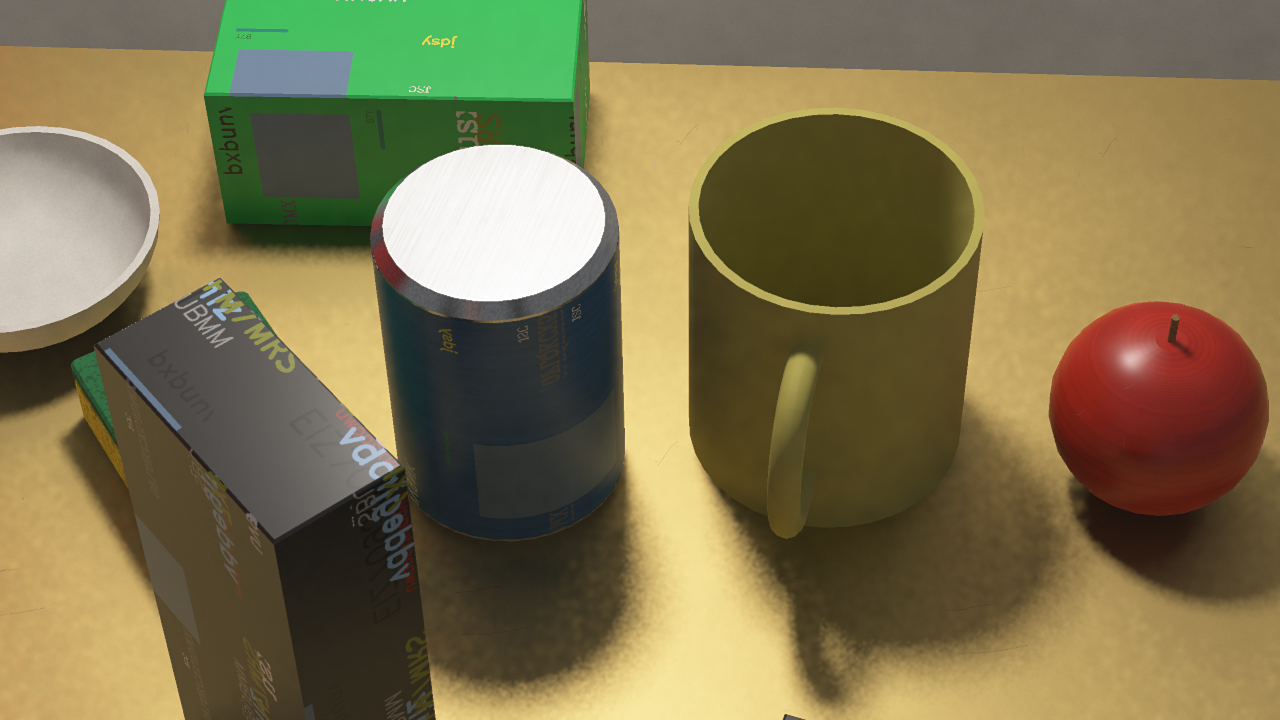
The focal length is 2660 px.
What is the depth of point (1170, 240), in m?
0.934
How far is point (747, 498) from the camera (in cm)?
85.3
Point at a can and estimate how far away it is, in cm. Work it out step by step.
Location: (502, 339)
Endpoints: (492, 145), (503, 540)
Size in the image = sqrt((503 - 492)^2 + (540 - 145)^2) = 395 px
Real size ≈ 12.6 cm
Distance from the camera = focal length * real size / size in the image = 2660 * 12.6 / 395 = 84.9 cm
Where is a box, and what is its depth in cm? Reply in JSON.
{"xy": [383, 96], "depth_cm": 89.9}
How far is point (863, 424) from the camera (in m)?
0.814
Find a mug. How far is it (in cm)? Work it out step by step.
Location: (825, 366)
Endpoints: (837, 108), (837, 526)
Size in the image = 526 - 108 = 418 px
Real size ≈ 13.2 cm
Distance from the camera = focal length * real size / size in the image = 2660 * 13.2 / 418 = 84.0 cm
